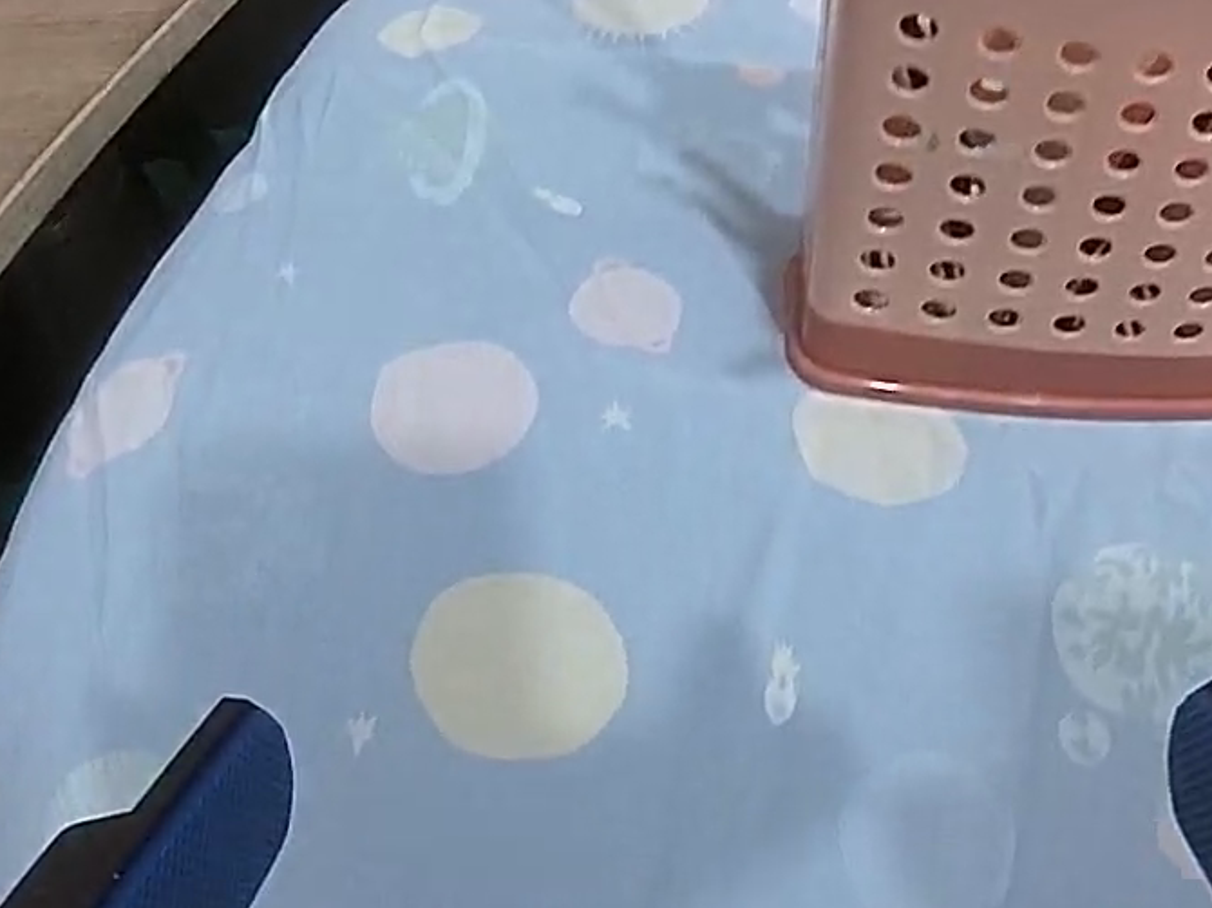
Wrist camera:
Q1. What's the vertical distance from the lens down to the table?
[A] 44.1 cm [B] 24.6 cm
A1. [B] 24.6 cm

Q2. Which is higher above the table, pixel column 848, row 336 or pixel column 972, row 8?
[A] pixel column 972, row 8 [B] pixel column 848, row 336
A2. [A] pixel column 972, row 8

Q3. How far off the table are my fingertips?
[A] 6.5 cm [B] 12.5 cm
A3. [B] 12.5 cm

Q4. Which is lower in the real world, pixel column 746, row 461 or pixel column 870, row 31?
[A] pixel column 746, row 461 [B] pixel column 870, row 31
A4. [A] pixel column 746, row 461

